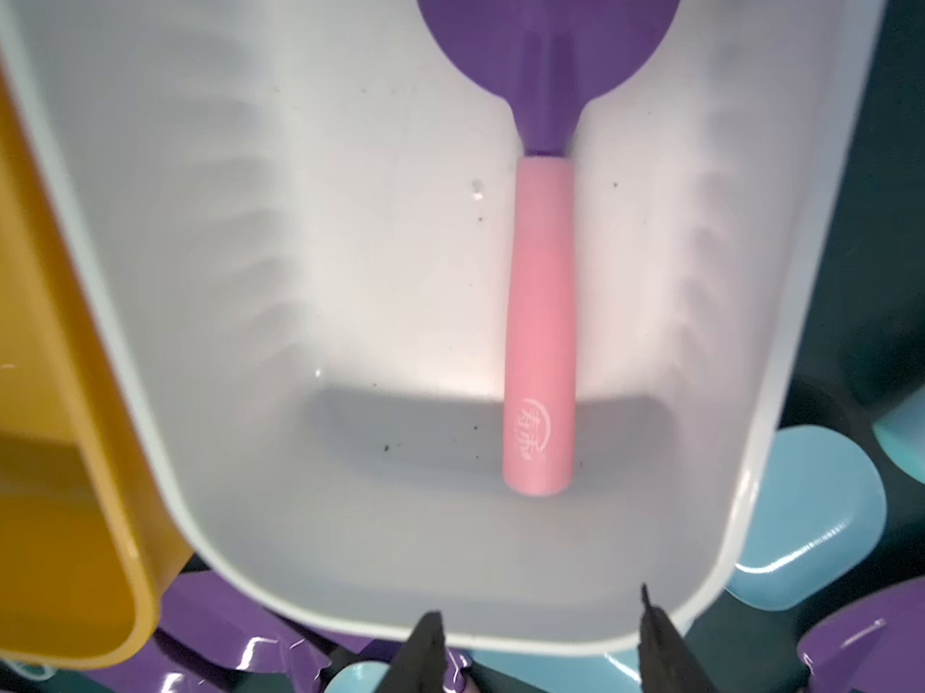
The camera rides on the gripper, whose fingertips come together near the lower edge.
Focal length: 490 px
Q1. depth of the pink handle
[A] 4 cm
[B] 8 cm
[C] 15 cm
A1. C

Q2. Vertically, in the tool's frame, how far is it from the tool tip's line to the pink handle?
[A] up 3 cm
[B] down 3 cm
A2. A

